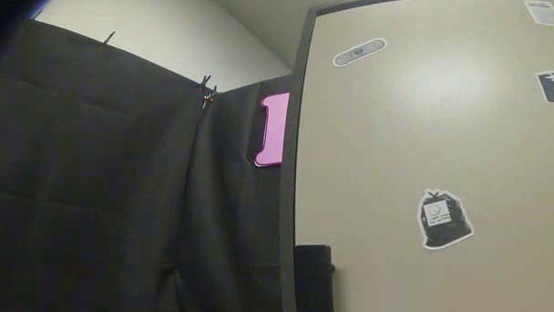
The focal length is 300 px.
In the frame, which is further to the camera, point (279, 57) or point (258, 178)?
point (279, 57)

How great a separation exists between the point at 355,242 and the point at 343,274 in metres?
0.032

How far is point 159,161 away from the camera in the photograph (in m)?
1.244

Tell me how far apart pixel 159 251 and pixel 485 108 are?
1.134 m

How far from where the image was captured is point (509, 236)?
0.505ft

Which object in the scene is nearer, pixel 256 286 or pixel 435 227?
pixel 435 227

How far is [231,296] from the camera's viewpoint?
82.1 centimetres

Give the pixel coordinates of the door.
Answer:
(496, 158)

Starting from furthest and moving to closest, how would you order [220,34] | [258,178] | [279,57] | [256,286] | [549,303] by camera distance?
[279,57], [220,34], [258,178], [256,286], [549,303]

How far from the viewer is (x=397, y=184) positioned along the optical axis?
22.2 centimetres

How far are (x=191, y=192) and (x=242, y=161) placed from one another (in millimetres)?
261

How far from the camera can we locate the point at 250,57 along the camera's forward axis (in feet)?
7.692

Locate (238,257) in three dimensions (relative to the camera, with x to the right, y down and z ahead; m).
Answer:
(-0.139, 0.349, 0.878)

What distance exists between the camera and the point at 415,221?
0.202 metres

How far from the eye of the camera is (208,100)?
4.411ft

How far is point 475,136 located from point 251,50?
2.364 meters

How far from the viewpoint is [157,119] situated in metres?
1.231

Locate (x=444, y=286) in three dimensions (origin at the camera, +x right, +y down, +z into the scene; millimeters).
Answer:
(120, 109, 168)
